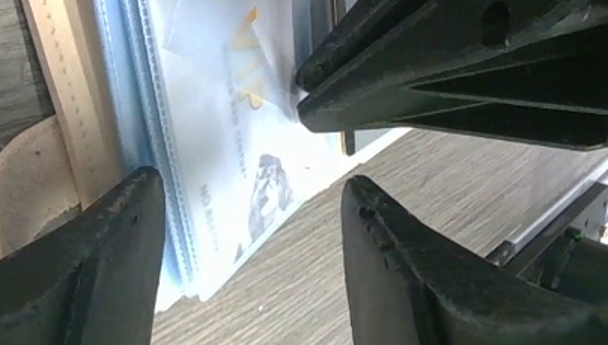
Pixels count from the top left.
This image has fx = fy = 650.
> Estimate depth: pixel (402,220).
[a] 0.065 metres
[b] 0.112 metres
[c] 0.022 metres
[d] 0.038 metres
[b]
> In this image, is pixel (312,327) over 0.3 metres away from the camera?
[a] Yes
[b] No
[b]
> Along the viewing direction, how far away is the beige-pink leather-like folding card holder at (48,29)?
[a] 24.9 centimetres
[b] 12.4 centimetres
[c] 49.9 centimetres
[b]
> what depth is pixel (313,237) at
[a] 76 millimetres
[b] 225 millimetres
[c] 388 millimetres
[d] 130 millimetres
[b]
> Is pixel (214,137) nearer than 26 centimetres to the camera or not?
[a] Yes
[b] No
[a]
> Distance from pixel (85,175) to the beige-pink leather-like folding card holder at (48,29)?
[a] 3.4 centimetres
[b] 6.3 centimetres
[a]
